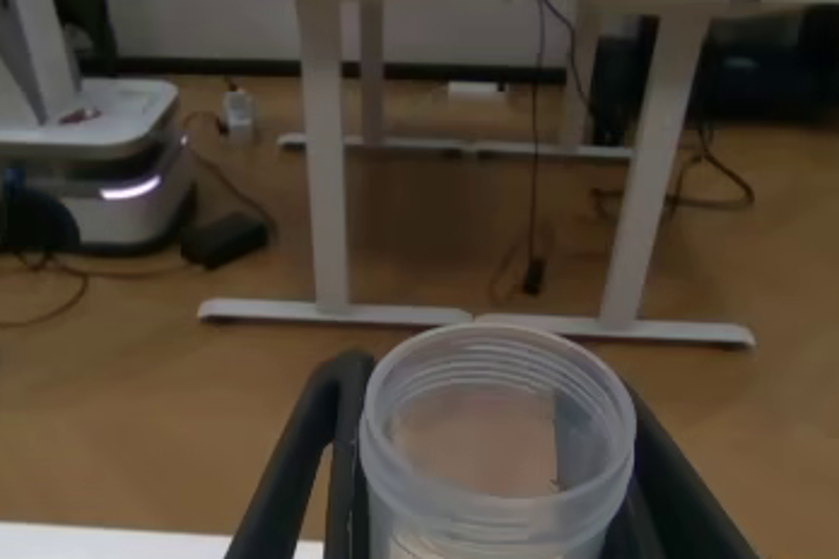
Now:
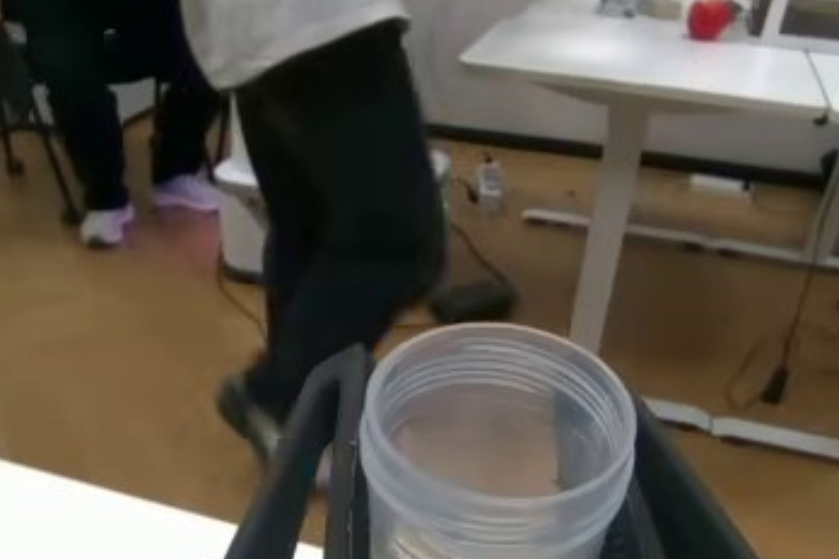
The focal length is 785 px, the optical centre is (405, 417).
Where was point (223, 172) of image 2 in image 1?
out of view
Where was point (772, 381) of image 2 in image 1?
[530, 273]
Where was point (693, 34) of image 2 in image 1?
out of view
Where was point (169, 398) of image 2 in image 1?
out of view
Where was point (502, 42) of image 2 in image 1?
out of view
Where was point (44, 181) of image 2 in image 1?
out of view
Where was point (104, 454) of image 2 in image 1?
out of view
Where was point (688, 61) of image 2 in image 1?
out of view
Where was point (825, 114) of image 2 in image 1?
out of view
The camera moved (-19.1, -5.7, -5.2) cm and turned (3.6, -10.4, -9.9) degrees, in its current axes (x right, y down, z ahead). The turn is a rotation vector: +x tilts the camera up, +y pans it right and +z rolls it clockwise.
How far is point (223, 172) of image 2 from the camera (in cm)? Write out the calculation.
In image 1: out of view, so can't triangulate
Depth ≈ 201.0 cm
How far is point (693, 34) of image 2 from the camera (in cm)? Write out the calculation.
In image 1: out of view, so can't triangulate
Depth ≈ 152.5 cm
